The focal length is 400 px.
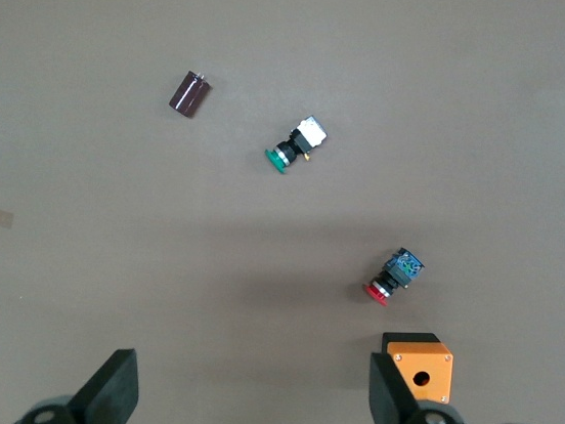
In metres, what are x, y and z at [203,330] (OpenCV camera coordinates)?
(-0.115, 0.172, 0.572)

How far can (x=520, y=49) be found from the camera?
511 millimetres

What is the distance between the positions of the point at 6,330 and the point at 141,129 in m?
0.362

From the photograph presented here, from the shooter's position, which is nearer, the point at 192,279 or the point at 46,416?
the point at 46,416

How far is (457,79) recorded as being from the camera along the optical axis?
51.7 centimetres

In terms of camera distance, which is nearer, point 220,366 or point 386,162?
point 386,162

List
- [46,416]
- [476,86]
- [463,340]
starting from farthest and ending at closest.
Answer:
[463,340] > [476,86] > [46,416]

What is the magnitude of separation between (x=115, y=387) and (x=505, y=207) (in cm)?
55.0

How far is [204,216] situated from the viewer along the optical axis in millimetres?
548

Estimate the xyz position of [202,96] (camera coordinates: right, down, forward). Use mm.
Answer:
(-104, -149, 514)

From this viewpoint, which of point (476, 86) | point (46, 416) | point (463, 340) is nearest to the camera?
point (46, 416)

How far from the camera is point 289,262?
55.6 centimetres

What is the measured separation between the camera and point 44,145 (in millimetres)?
538

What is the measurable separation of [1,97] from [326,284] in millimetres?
509

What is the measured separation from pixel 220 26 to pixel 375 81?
0.698 feet

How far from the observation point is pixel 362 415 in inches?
23.11

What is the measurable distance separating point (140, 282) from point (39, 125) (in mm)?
253

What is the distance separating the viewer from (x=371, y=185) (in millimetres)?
538

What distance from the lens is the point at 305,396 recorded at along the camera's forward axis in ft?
1.917

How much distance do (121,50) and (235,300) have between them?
0.371m

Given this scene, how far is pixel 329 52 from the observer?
515mm

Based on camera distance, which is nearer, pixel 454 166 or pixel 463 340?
pixel 454 166

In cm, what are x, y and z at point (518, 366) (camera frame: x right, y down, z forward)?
(34.6, 22.6, 57.2)
